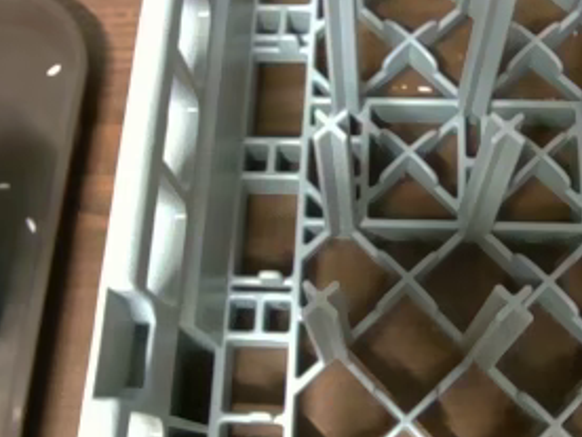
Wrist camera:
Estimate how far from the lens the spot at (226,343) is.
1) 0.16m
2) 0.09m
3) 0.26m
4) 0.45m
3
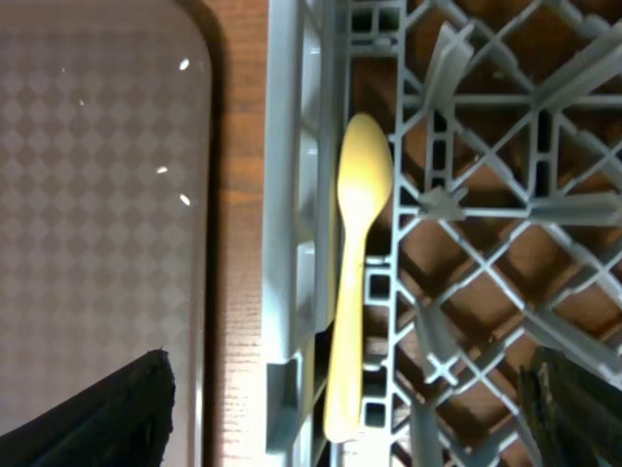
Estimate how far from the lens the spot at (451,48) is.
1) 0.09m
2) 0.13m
2
